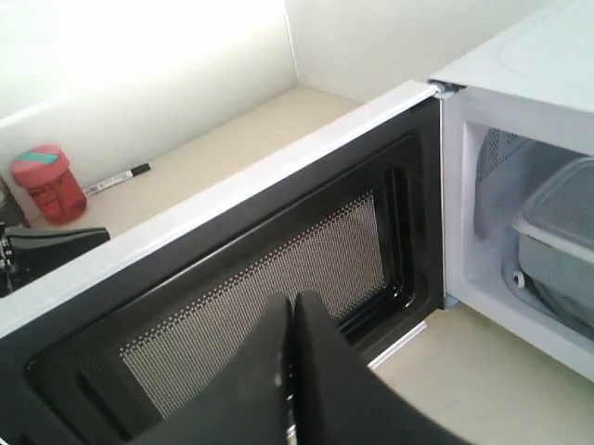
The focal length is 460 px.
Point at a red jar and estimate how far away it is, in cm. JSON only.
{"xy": [43, 181], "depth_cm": 76.1}
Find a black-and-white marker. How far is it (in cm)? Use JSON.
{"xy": [116, 179], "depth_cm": 90.6}
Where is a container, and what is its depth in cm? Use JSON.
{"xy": [557, 232], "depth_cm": 38.5}
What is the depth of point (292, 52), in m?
1.000
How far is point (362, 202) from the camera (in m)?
0.357
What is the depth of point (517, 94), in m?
0.307
